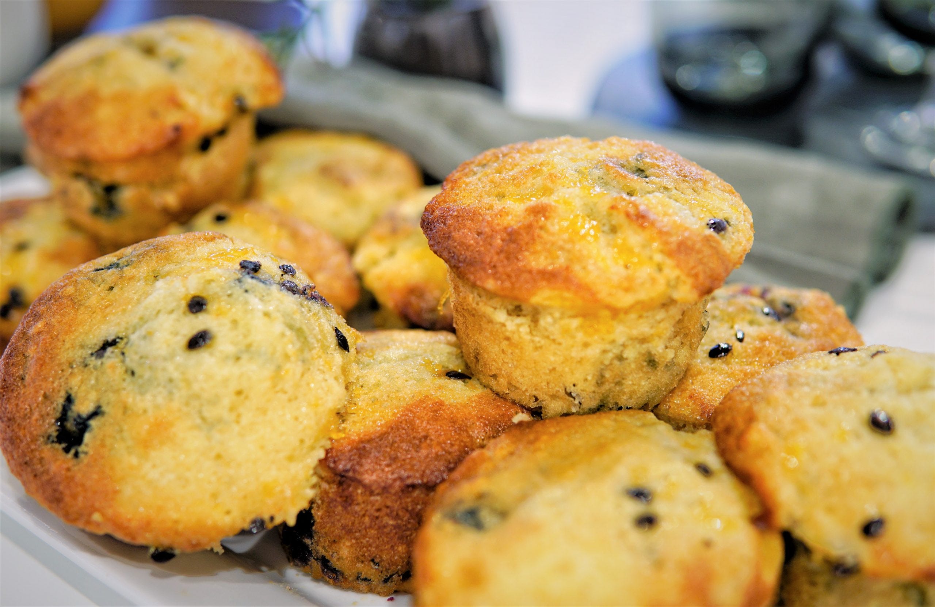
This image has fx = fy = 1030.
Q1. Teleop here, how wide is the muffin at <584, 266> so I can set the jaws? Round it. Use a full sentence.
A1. In reality, the muffin at <584, 266> is 6 centimetres wide.

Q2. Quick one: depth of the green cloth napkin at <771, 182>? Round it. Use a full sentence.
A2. Looking through the camera, the green cloth napkin at <771, 182> is about 36 centimetres away.

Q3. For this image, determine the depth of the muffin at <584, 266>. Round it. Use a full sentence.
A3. The camera's distance to the muffin at <584, 266> comes out to 21 centimetres.

